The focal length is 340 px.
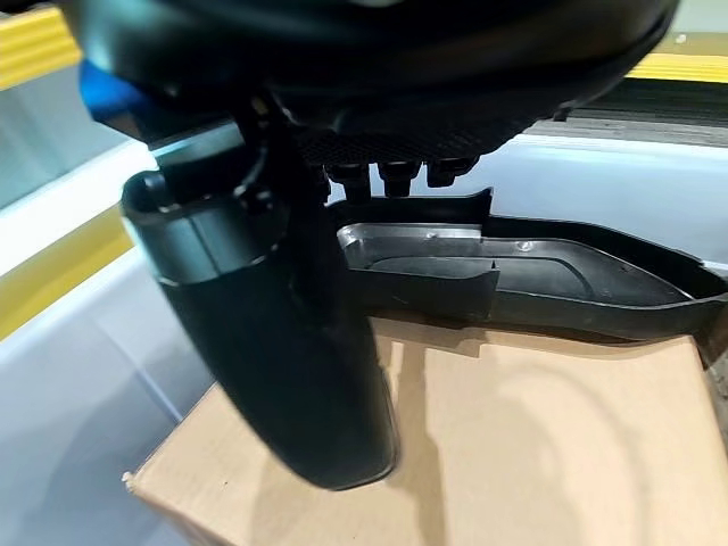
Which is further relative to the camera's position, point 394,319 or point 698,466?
point 394,319

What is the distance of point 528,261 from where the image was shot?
9.93 inches

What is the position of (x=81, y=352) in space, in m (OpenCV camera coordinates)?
(-0.158, 0.038, 0.189)

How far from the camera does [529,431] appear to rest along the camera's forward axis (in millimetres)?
160

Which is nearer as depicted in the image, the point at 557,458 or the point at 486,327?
the point at 557,458

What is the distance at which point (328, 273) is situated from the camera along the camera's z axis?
0.06 metres

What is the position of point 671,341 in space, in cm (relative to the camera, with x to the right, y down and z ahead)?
(16.6, 3.1, 18.5)

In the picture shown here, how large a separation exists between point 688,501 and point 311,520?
6.02 inches

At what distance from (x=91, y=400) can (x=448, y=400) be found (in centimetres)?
20.0

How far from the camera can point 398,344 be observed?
20.5 centimetres

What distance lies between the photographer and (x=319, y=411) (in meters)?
0.07

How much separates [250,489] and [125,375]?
11.3 centimetres

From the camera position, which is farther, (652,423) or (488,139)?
(652,423)

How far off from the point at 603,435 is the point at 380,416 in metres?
0.14

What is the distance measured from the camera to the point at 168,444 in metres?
0.18

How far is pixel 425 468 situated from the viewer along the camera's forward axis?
154 mm

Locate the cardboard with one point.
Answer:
(512,456)

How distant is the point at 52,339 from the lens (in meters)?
0.18
